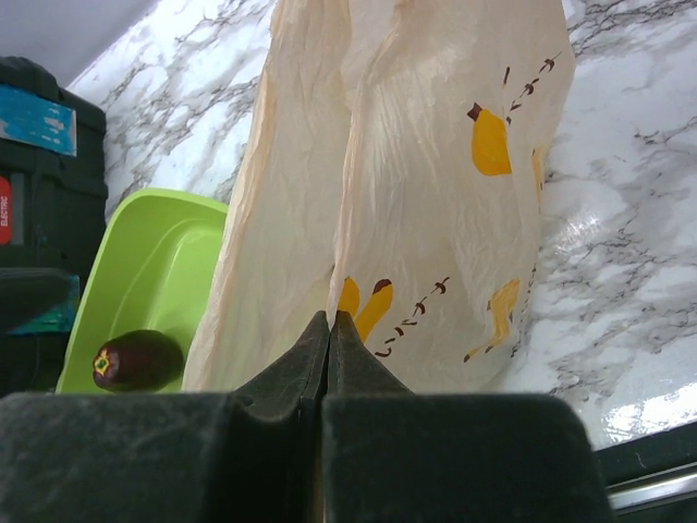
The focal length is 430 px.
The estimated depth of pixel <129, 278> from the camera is 49.8 cm.
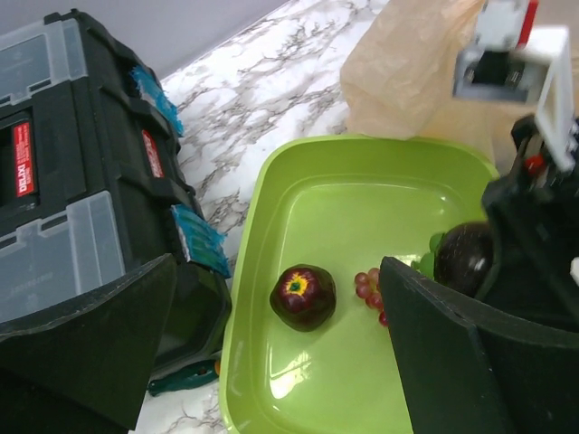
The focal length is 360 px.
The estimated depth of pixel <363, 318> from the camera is 41.8 cm.
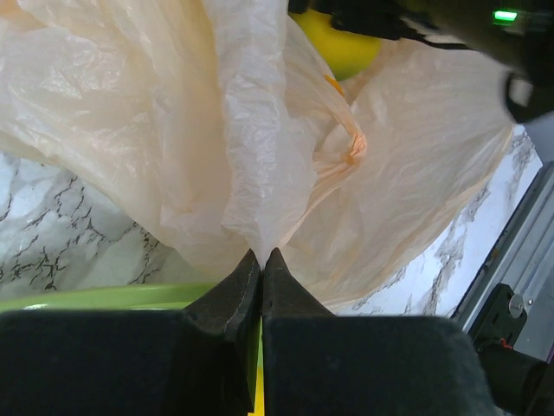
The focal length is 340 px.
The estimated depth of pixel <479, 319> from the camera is 39.2 cm.
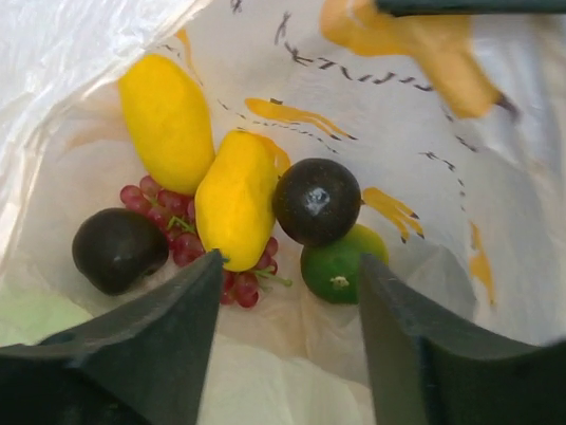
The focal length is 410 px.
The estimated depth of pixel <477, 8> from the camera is 7.0 cm.
